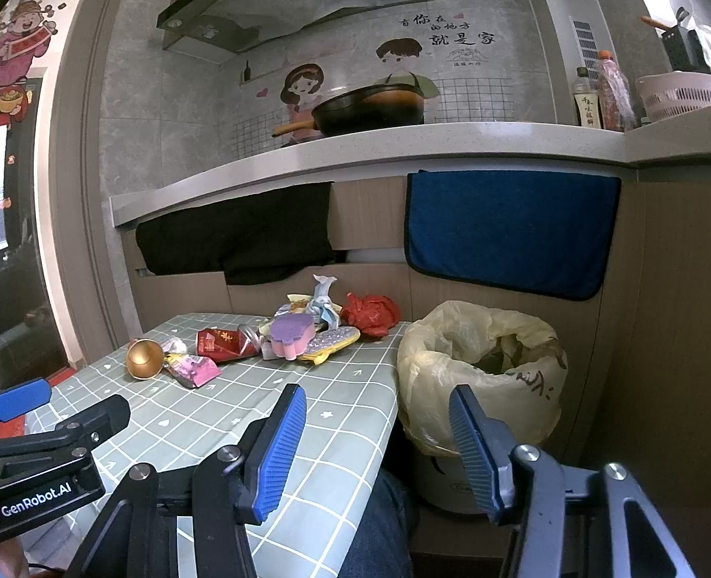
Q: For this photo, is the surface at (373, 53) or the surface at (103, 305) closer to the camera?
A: The surface at (103, 305).
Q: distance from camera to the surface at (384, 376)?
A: It's 42.0 cm away.
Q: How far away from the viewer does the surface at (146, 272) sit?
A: It's 87.6 cm away.
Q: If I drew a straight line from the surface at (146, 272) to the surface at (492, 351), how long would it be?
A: It comes to 99.1 cm.
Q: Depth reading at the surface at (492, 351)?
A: It's roughly 46.6 cm from the lens.
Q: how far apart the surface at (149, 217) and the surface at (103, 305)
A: I'd say 34.9 cm.
